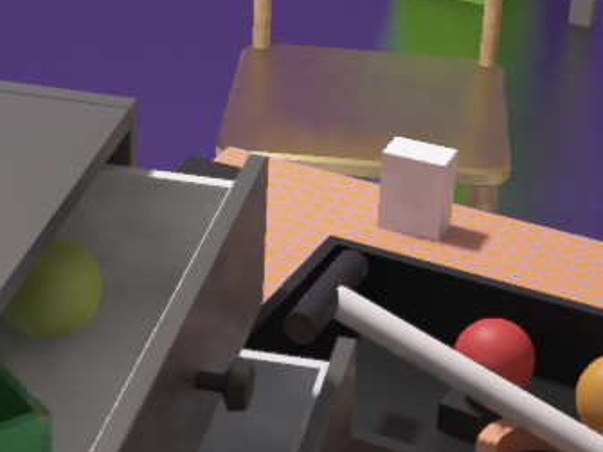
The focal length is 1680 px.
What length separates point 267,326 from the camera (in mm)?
1339

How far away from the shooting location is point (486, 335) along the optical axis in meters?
1.295

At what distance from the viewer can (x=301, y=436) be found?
38.05 inches

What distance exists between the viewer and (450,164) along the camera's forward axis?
158.3cm

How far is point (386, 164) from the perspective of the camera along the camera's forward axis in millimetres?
1590

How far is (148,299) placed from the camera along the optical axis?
102.0cm

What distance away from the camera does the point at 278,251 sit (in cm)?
157.5
